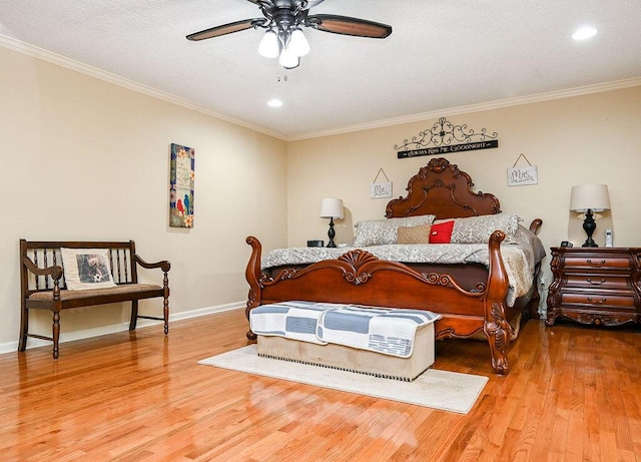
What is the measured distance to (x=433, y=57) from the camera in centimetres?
385

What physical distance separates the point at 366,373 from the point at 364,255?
88cm

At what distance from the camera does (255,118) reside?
5641 millimetres

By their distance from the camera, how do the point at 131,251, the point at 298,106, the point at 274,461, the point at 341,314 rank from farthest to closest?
1. the point at 298,106
2. the point at 131,251
3. the point at 341,314
4. the point at 274,461

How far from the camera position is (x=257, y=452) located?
1.69 metres

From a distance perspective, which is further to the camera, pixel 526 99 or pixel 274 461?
pixel 526 99

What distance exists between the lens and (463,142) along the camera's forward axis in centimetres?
530

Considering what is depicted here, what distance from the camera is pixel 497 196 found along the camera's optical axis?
509 centimetres

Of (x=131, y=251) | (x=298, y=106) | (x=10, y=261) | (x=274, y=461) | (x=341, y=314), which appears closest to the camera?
(x=274, y=461)

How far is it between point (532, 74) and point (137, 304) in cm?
439

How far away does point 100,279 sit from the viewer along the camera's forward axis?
3.72 meters

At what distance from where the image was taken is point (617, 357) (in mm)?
3105

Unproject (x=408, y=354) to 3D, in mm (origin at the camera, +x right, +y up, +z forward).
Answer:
(500, -702, 2537)

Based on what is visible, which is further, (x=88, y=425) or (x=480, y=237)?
(x=480, y=237)

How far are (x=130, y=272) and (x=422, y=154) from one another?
3.60 meters

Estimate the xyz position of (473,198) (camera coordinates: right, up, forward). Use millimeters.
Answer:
(1755, 368, 5113)

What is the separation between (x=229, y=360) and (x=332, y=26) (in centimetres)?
226

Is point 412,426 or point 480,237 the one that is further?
point 480,237

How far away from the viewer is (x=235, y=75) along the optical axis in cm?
423

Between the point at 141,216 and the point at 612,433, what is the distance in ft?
13.4

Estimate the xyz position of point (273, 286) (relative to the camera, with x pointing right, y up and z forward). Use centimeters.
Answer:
(-39, -46, 371)

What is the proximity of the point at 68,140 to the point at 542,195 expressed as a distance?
471cm

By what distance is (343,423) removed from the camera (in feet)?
6.50
